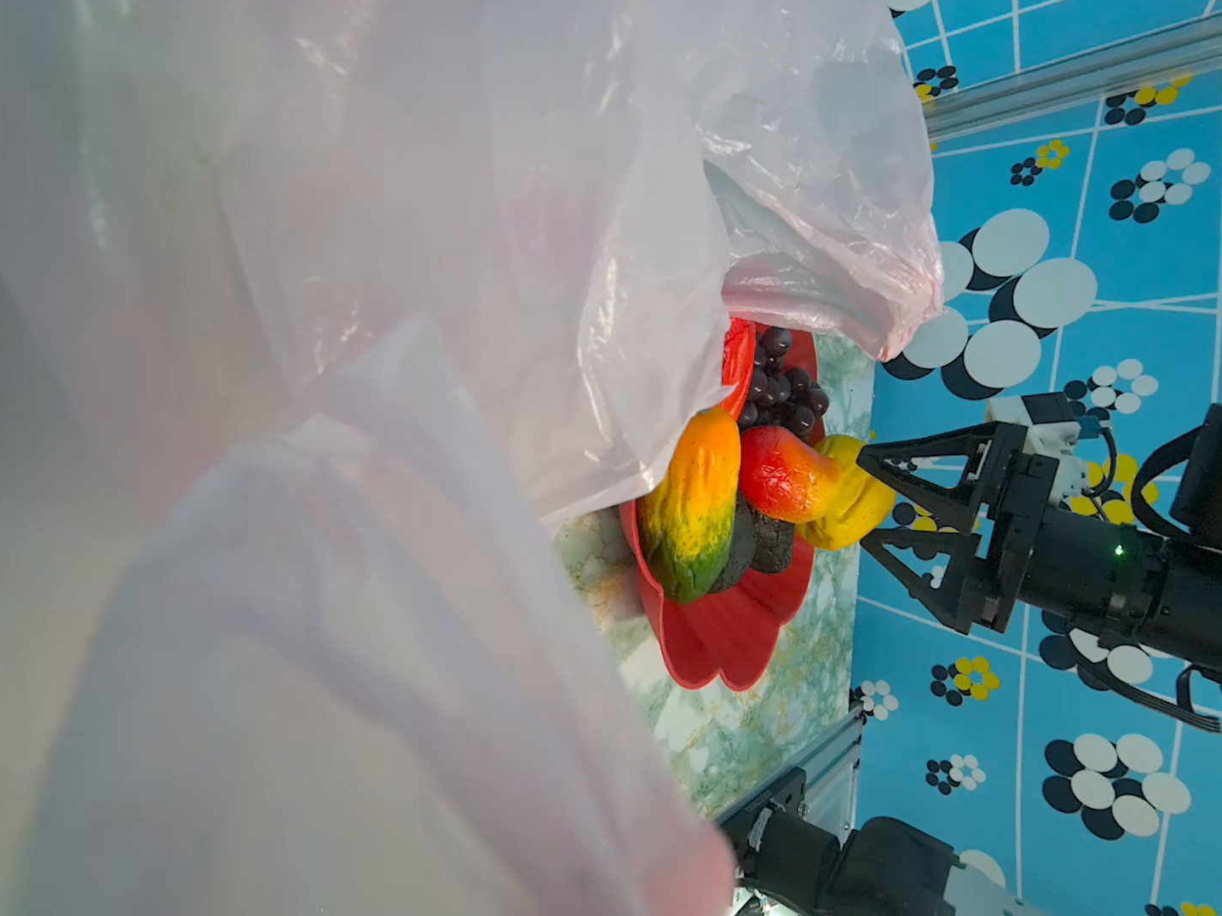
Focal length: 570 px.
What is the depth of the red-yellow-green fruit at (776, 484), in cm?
32.7
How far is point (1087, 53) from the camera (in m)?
0.656
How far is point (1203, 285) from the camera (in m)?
0.608
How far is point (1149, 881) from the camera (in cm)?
59.4
